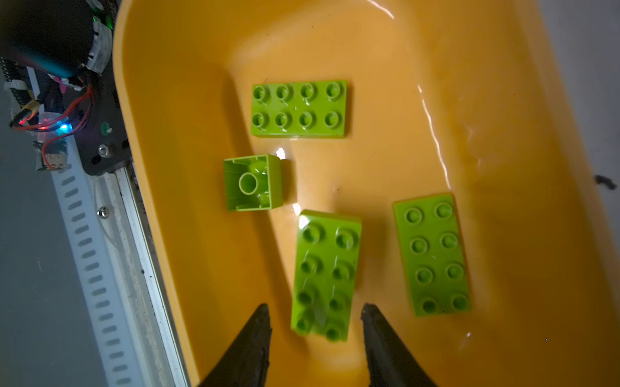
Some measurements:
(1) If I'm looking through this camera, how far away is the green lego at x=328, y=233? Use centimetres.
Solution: About 11.7 centimetres
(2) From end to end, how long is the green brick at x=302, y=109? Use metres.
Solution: About 0.062 metres
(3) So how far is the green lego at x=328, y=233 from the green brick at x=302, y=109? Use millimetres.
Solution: About 75 millimetres
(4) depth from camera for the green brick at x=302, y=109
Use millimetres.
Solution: About 139 millimetres
